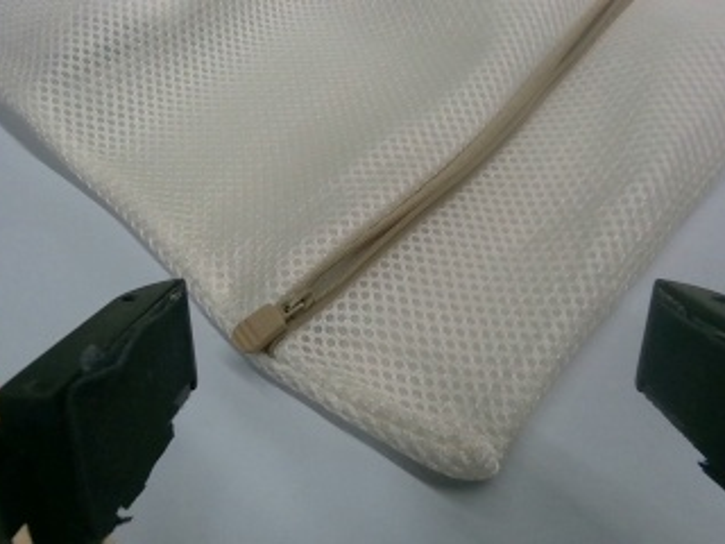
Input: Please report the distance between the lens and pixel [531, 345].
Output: About 0.140 meters.
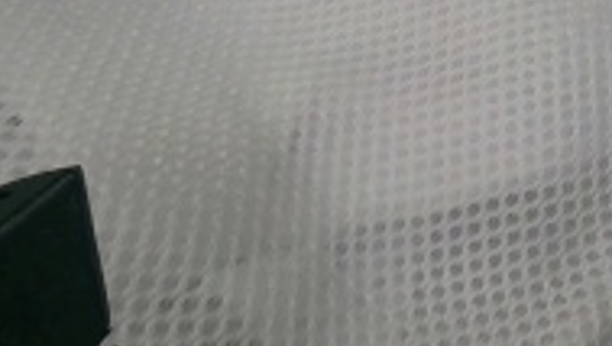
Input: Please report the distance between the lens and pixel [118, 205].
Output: About 0.149 meters.
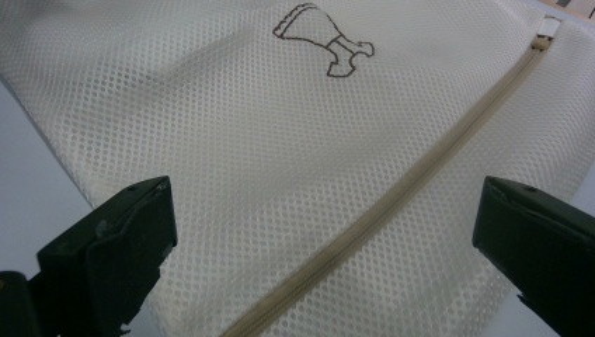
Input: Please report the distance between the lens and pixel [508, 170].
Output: About 0.184 meters.
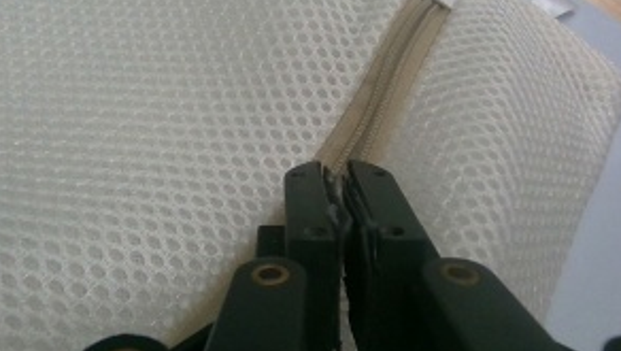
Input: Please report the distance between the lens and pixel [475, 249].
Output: About 0.102 meters.
